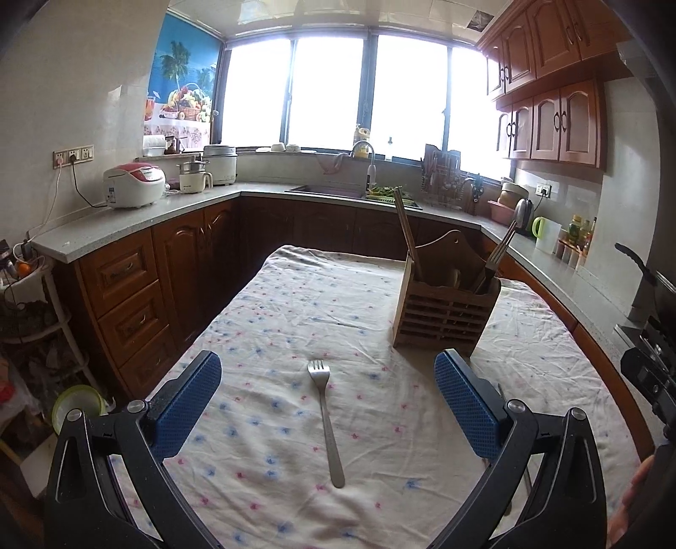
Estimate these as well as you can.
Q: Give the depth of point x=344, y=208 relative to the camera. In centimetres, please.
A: ~139.0 cm
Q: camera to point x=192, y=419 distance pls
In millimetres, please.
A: ~75 mm
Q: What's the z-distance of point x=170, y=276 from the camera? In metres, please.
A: ~1.021 m
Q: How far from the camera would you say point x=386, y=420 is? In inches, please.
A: ~10.5 in
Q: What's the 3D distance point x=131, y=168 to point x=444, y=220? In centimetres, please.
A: ~160.3 cm
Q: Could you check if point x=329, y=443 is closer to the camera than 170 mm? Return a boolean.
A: false
